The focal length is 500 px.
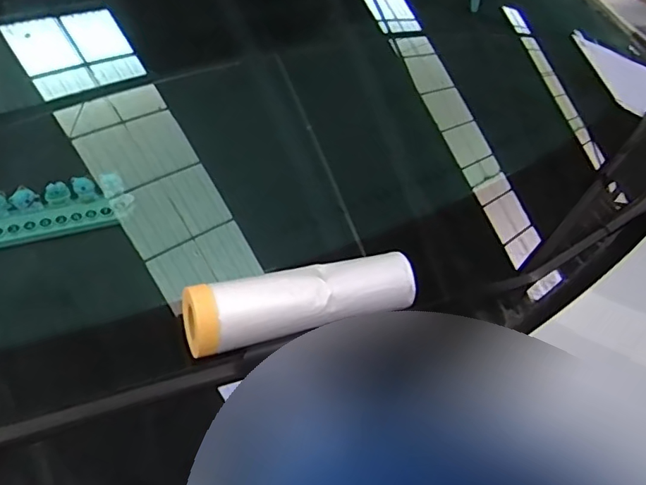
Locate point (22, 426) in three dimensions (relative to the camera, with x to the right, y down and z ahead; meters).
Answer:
(-0.206, 0.127, 0.343)

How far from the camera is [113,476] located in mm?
356

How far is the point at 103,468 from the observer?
1.172 feet

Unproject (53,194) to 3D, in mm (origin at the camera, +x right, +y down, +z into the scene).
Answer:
(-257, -46, 477)

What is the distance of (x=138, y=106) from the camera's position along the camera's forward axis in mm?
2679

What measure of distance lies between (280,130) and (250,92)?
0.842ft

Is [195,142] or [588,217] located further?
[195,142]

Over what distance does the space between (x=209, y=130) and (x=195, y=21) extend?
1.788 ft

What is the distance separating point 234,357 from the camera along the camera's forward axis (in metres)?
0.40

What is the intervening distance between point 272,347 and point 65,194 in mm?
256

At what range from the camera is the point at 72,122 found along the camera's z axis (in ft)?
8.02

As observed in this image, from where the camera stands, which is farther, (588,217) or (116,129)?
(116,129)

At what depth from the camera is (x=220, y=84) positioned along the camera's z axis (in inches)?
104.83

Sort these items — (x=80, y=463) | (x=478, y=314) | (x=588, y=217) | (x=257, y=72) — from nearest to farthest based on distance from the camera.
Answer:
(x=80, y=463) → (x=478, y=314) → (x=588, y=217) → (x=257, y=72)

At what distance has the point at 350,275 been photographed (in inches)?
17.07

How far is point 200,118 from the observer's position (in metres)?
2.68

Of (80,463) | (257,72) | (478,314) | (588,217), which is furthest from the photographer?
(257,72)

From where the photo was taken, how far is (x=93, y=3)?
241.9 centimetres

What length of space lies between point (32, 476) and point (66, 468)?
0.02 m

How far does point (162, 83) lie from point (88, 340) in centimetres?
249.1

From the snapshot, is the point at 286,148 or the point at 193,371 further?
the point at 286,148

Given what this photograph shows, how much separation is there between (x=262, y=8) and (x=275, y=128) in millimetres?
602

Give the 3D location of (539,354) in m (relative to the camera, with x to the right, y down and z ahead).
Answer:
(0.361, 0.187, 0.832)
